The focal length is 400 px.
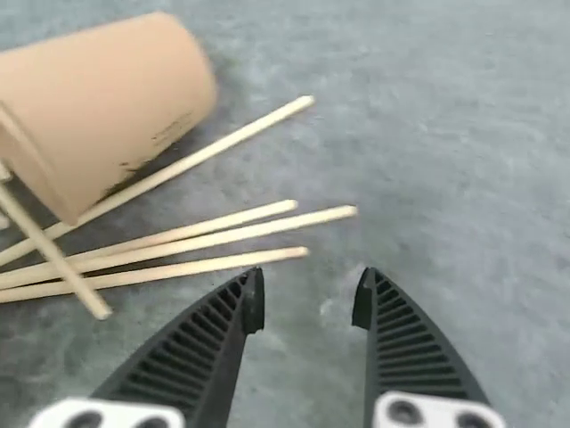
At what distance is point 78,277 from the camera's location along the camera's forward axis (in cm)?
17.9

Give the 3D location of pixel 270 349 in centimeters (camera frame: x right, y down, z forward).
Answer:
(-0.6, 6.7, 19.3)

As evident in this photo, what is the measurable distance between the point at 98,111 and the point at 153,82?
0.092ft

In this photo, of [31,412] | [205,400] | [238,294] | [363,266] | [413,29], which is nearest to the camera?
[205,400]

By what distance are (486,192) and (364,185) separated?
0.268ft

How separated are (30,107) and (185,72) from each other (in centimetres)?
6.7

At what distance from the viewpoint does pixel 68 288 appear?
182mm

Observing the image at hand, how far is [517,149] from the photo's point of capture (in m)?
0.268

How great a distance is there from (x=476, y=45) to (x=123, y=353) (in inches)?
11.79

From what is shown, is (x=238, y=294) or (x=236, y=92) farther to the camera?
(x=236, y=92)

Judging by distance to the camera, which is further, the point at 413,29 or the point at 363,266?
the point at 413,29

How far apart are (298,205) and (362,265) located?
0.047 meters

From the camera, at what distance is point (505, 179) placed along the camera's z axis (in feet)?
0.847

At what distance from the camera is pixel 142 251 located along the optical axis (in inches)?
7.56

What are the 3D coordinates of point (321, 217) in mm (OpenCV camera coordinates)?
(21, 4, 218)

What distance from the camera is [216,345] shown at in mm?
99

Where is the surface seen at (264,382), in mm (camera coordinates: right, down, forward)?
(-8, 80, 188)

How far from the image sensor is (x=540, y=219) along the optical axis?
10.01 inches

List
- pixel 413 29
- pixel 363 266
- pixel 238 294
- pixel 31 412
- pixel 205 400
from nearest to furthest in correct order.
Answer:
1. pixel 205 400
2. pixel 238 294
3. pixel 31 412
4. pixel 363 266
5. pixel 413 29

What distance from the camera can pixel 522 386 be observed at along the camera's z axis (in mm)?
216

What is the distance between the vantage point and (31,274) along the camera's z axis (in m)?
0.180

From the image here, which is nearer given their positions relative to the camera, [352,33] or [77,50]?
[77,50]

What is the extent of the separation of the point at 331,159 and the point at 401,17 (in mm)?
128
